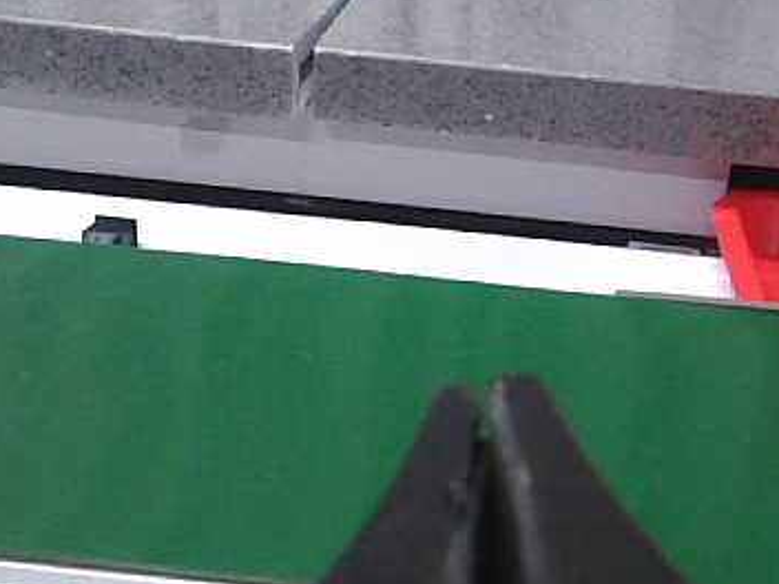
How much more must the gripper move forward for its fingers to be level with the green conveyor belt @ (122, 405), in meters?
0.170 m.

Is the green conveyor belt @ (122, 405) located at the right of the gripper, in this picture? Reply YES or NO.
NO

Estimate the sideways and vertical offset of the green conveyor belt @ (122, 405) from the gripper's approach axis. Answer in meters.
0.106 m to the left; 0.102 m down.

